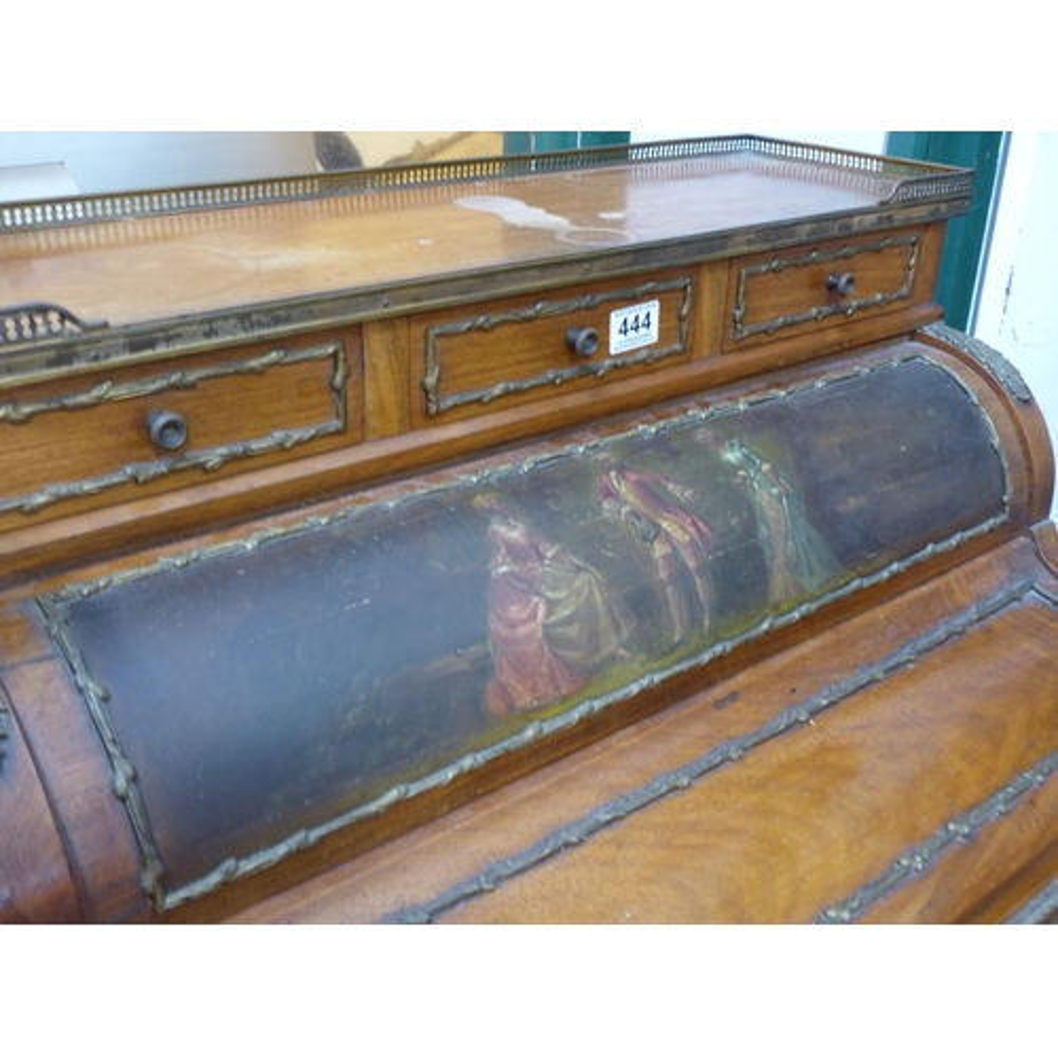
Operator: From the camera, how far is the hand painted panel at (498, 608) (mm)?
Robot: 1099mm.
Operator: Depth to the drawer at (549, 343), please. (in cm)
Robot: 117.7cm.
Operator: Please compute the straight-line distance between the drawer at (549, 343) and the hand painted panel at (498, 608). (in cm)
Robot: 19.4cm.
